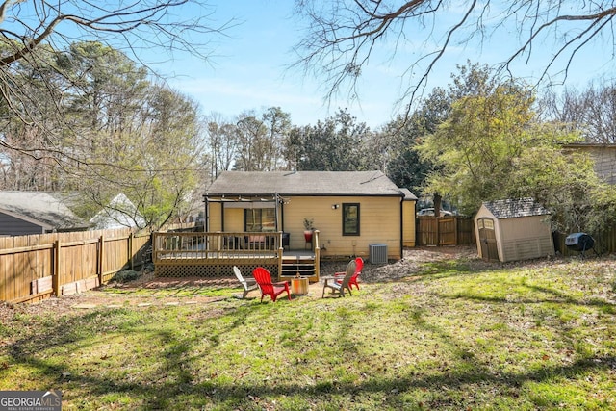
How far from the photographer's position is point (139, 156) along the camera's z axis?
16562 mm

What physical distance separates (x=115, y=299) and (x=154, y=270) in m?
4.65

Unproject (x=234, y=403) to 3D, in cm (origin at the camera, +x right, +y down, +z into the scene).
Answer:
(-74, 200, 369)

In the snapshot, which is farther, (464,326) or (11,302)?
(11,302)

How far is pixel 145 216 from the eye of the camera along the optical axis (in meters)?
16.7

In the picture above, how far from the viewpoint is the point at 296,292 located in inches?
378

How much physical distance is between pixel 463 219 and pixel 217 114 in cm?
2353

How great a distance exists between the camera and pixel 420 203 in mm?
37562

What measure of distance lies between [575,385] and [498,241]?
33.2 ft

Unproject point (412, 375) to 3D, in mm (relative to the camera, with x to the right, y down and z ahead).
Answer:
(1172, 1912, 4109)

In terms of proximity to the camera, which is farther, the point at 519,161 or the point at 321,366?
the point at 519,161

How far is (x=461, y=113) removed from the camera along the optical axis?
1611 cm

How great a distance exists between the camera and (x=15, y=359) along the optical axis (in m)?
4.82

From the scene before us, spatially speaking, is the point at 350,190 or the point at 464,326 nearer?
the point at 464,326

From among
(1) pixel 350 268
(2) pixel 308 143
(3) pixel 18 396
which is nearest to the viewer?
(3) pixel 18 396

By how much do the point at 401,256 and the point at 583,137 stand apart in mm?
9734

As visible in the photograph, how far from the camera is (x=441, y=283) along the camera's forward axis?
9.61 meters

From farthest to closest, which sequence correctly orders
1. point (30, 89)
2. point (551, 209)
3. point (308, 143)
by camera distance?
1. point (308, 143)
2. point (551, 209)
3. point (30, 89)

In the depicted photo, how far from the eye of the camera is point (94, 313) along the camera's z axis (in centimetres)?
723

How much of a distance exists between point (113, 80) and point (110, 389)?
595 centimetres

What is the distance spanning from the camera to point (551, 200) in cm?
1315

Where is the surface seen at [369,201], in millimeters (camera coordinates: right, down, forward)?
(2555, -161, 15312)

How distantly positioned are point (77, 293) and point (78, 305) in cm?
207
